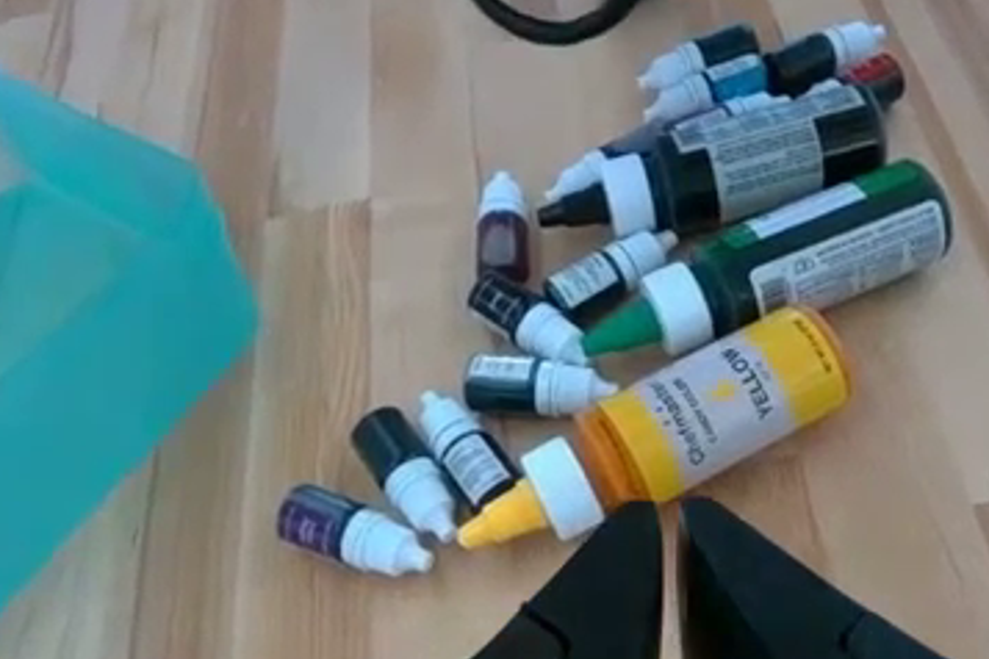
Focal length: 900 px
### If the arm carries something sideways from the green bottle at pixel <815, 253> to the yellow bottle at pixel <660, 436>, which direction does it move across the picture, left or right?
Left

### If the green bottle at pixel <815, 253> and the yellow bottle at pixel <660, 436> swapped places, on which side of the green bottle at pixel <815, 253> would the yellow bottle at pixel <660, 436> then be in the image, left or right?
Right

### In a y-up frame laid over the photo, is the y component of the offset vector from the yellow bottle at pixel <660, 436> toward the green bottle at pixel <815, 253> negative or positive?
Positive

